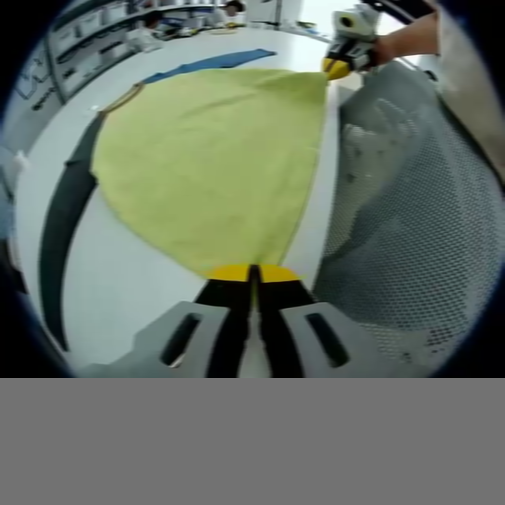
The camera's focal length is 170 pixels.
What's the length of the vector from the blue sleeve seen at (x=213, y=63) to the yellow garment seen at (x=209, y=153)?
Approximately 0.347 m
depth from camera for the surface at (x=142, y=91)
Approximately 0.260 m
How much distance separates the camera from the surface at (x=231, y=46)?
Approximately 0.495 m
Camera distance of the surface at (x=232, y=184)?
Approximately 0.163 m
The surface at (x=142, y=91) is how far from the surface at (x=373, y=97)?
Approximately 0.451 m
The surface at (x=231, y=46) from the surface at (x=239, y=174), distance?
Approximately 0.663 m
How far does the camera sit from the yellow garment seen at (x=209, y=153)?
Approximately 0.179 m
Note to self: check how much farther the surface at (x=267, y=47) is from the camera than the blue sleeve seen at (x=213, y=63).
Approximately 0.168 m
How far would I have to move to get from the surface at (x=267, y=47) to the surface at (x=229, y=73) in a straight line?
Approximately 0.416 m
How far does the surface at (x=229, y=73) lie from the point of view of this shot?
Approximately 0.303 m
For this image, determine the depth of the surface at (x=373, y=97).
Approximately 0.192 m
